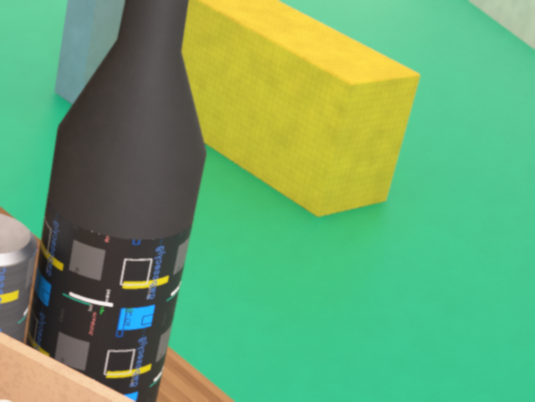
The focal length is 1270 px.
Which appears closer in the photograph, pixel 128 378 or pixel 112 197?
pixel 112 197

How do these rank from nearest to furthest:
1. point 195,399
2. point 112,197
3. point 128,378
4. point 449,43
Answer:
point 112,197 < point 128,378 < point 195,399 < point 449,43

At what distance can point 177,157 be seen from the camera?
0.62 metres

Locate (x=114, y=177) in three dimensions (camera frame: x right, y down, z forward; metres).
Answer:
(-0.073, -0.011, 0.608)

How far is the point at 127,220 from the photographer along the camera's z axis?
24.31 inches

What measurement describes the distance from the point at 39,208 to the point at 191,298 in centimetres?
44.3

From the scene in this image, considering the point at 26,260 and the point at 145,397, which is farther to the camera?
the point at 145,397

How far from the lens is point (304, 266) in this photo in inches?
109.73

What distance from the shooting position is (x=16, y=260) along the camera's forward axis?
620mm

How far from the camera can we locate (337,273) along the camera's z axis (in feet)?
9.16

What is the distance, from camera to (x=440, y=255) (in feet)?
9.78

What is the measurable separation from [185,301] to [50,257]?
1914 mm

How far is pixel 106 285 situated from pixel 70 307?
0.03 meters

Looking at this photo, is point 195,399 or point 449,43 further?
point 449,43

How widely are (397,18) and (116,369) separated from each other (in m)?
4.17

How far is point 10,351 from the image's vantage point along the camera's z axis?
22.50 inches

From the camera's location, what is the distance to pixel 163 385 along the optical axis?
30.77 inches

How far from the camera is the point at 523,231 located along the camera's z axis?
3204 mm

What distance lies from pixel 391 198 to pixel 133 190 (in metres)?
2.63

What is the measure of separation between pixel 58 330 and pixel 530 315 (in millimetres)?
2267

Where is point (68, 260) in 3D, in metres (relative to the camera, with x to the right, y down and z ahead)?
(-0.099, 0.030, 0.633)

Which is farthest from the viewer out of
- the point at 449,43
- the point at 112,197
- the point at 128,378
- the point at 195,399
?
the point at 449,43

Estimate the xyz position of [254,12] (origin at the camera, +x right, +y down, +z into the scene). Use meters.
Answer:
(-0.033, -0.475, 3.209)
